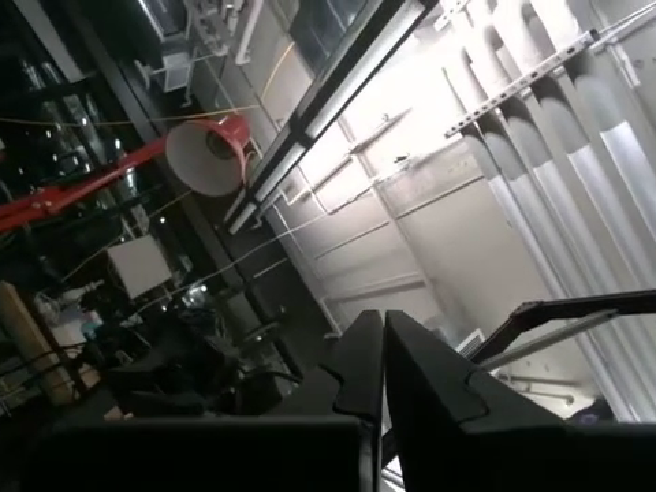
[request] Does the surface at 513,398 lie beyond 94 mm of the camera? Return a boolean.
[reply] false
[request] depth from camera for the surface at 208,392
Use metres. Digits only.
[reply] 0.507
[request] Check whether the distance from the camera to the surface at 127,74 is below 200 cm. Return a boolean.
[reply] false
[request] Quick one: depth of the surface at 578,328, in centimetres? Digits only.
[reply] 76.7
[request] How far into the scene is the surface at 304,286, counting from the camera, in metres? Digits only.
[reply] 4.563
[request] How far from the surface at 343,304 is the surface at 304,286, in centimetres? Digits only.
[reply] 46.0
